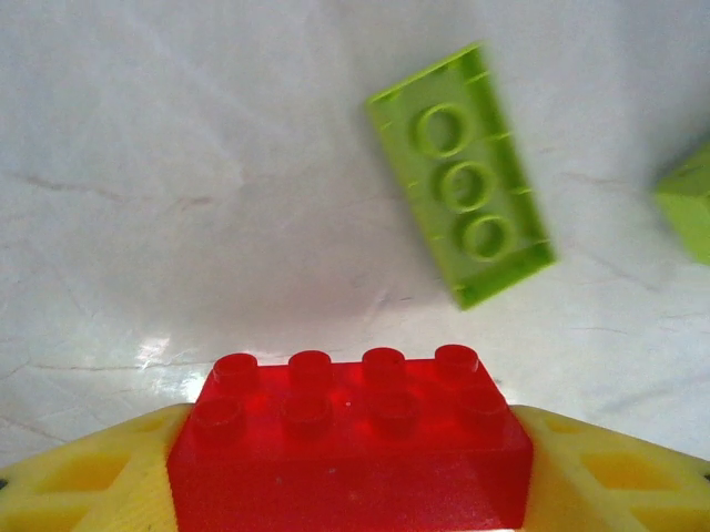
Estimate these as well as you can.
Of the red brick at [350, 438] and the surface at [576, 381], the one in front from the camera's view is the red brick at [350, 438].
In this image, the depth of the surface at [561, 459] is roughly 6.8 cm.
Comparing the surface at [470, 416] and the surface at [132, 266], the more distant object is the surface at [132, 266].
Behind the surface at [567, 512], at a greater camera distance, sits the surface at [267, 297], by 6.2 cm.
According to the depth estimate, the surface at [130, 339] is 12.5 cm from the camera.
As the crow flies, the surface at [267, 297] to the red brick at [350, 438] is 6.2 cm.
